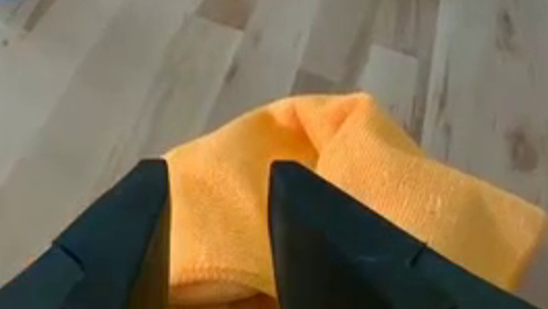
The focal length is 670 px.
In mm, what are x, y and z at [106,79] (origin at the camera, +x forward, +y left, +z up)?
(424, 109, 48)

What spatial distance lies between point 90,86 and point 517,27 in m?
0.332

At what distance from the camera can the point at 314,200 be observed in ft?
0.302

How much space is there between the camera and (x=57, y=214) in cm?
36.1

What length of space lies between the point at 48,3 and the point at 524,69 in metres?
0.347

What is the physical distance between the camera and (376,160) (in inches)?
14.01

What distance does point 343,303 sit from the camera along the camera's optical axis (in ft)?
0.260

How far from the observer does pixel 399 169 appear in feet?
1.167

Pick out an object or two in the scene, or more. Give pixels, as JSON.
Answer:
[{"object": "flat orange towel", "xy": [362, 191]}]

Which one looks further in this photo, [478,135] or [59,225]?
[478,135]

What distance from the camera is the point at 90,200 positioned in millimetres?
371

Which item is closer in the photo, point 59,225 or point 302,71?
point 59,225

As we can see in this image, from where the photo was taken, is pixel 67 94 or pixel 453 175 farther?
pixel 67 94

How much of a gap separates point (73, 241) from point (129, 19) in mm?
408

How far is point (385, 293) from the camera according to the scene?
70mm

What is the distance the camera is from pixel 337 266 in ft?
0.263

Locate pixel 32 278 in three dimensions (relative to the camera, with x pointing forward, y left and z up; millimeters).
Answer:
(66, 24, -13)

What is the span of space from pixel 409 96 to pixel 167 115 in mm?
168
